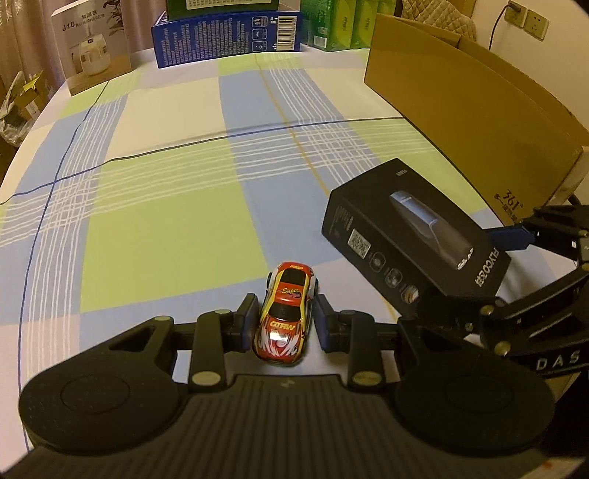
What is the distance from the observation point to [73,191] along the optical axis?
0.735ft

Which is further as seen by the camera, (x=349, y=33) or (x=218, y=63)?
(x=349, y=33)

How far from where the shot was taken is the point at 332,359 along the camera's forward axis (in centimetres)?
15.5

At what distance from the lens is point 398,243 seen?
0.506ft

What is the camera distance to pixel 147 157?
0.842 feet

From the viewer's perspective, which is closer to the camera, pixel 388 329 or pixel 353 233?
pixel 388 329

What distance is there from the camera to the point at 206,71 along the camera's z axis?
0.39 metres

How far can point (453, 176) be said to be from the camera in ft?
0.89

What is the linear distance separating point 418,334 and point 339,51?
0.59 metres

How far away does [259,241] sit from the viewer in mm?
205

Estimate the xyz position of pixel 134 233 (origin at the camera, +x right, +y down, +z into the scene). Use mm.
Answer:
(-126, -1, 201)

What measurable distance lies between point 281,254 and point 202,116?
0.705ft

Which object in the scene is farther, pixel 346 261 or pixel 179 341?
pixel 346 261

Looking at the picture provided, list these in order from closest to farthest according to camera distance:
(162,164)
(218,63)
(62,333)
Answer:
(62,333), (162,164), (218,63)

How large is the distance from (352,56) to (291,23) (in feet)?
0.49

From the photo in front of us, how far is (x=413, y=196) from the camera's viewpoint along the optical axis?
0.18 metres

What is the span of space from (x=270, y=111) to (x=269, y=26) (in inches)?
9.86

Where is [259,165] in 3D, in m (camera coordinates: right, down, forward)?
(-0.027, -0.065, 0.256)

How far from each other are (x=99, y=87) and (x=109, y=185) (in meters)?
0.32

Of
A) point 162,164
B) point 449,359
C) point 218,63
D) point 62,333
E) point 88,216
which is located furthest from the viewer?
point 218,63

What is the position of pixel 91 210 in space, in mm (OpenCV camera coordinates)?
(-187, -23, 212)

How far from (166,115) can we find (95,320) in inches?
10.26

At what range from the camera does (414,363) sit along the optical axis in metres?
0.07
